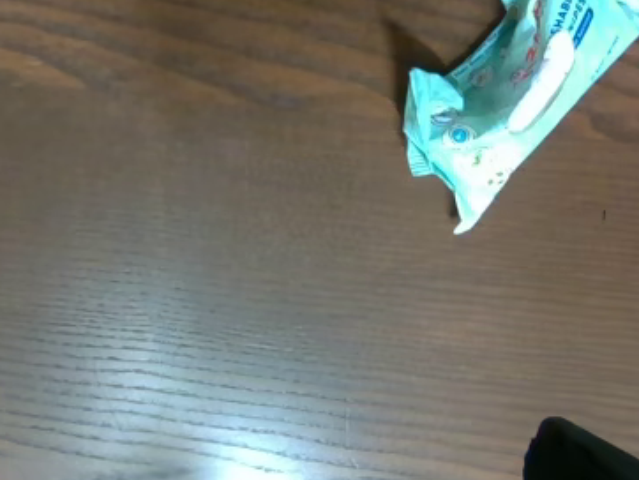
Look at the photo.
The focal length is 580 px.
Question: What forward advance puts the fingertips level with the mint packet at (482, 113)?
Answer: The mint packet at (482, 113): 0.167 metres.

